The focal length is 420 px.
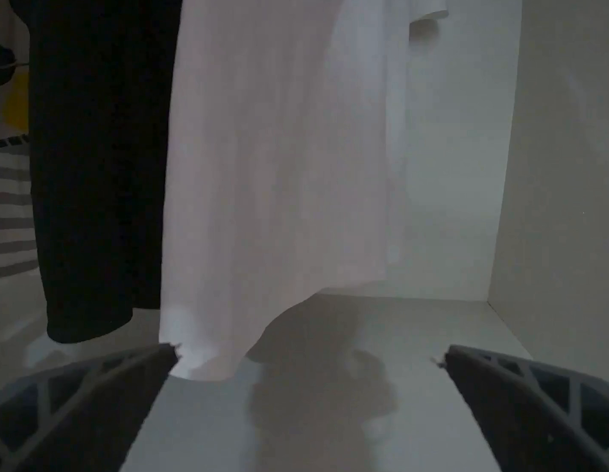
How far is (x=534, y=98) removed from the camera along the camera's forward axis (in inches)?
21.05

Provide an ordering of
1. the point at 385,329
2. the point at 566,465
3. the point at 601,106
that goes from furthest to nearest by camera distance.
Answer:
the point at 385,329 → the point at 601,106 → the point at 566,465

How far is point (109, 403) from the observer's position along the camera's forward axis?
8.2 centimetres

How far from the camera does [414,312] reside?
1.986 ft

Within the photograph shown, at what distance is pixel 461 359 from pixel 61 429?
8.9cm

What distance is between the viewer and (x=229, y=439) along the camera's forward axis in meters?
0.370

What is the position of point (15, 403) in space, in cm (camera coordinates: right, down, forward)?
(-5.5, 3.2, 7.2)

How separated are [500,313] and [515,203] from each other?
0.178 meters

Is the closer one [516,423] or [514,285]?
[516,423]

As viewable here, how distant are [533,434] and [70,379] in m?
0.093

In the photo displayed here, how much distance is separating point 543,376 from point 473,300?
1.961ft

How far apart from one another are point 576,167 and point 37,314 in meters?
0.760

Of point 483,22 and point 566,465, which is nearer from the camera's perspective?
point 566,465

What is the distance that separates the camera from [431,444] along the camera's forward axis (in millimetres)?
356

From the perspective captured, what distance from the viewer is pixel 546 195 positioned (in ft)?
1.684

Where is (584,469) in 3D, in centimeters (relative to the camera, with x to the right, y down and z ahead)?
(4.6, 3.8, 5.9)

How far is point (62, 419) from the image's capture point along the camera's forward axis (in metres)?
0.070

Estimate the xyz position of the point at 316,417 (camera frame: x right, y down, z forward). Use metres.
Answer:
(0.011, 0.177, 0.395)

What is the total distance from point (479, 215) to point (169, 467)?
0.592 metres

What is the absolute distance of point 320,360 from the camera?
0.492m

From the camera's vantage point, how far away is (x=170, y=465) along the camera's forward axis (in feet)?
1.108

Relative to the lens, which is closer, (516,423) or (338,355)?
(516,423)

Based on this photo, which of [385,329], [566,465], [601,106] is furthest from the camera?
[385,329]
